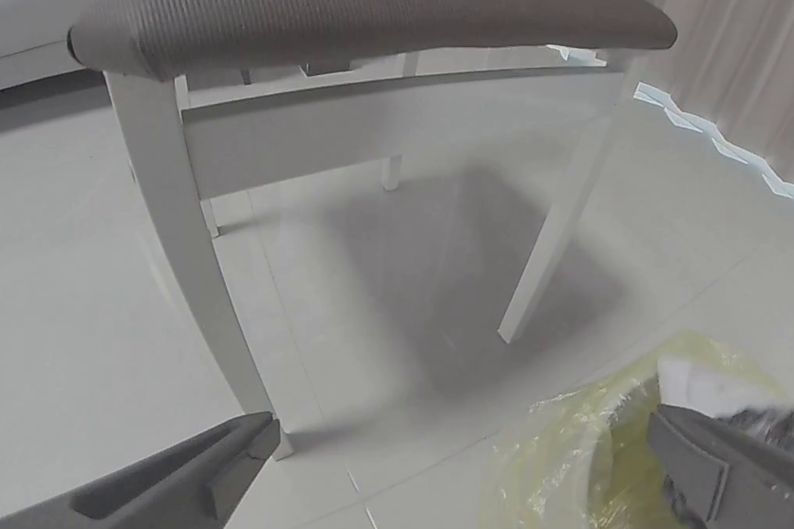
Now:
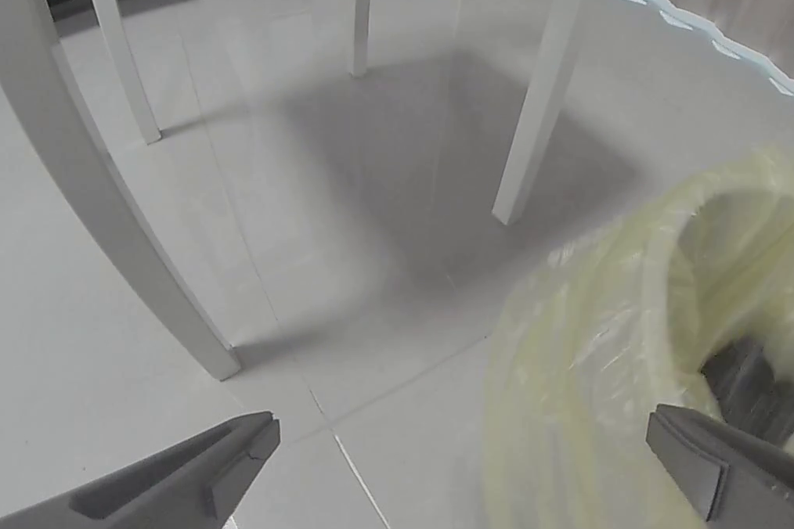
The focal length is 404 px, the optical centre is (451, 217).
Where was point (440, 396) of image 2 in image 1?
[448, 483]
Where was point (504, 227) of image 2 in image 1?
[507, 345]
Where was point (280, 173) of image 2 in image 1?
[324, 282]
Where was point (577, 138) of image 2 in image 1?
[579, 262]
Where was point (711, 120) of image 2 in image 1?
[702, 233]
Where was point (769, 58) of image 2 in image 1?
[766, 160]
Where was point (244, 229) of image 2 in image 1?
[294, 332]
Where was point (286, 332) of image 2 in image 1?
[329, 423]
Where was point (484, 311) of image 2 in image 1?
[486, 416]
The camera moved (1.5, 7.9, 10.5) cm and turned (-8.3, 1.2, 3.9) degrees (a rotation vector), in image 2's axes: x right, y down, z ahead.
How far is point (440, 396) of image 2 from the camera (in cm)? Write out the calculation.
Match in image 1: (448, 483)
Lens distortion: too large to triangulate
Depth ≈ 32.8 cm
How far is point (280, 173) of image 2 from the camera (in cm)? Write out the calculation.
Match in image 1: (324, 282)
Lens distortion: too large to triangulate
Depth ≈ 47.3 cm
